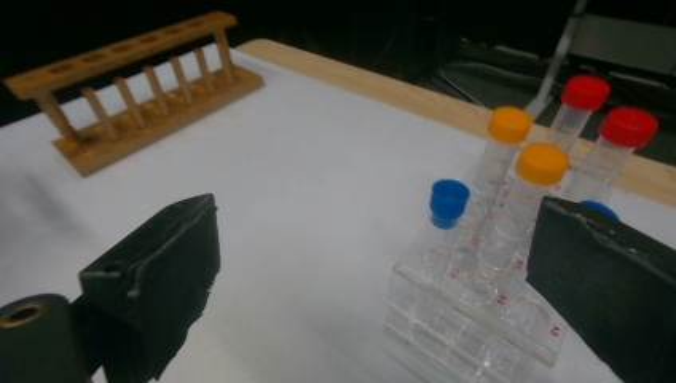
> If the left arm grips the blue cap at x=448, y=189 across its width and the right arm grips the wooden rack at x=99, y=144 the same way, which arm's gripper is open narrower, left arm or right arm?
left arm
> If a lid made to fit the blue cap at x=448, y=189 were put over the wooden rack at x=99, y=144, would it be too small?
yes
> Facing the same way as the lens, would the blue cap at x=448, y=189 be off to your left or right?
right
